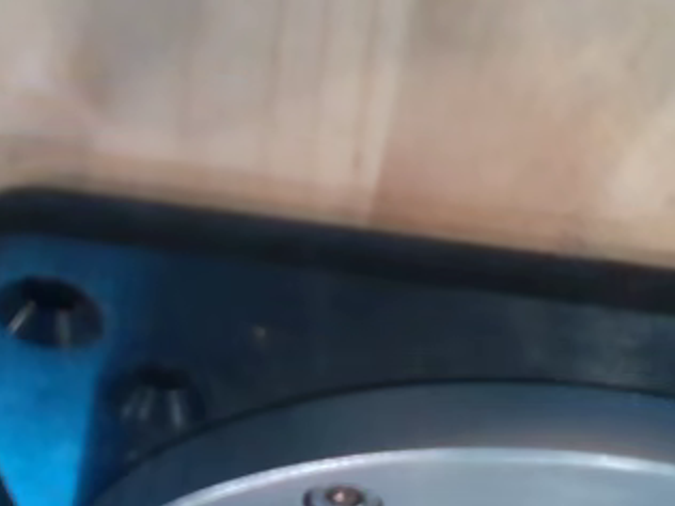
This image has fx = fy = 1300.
A string stretched from the spot at (50, 423) to the spot at (165, 378) would measure 1.7cm.
Along the camera's viewing axis, the spot at (50, 423) is 14.4cm out.
The distance separating the spot at (468, 270) and the spot at (5, 191) is roughly 4.6cm.
The straight-line distance between the spot at (507, 69) and the spot at (590, 109) is 0.8cm.
The spot at (590, 109) is at a depth of 11.4cm.
In camera coordinates, the spot at (468, 270) has a depth of 12.4cm.
From the lens, the spot at (148, 500) is about 14.3cm away.
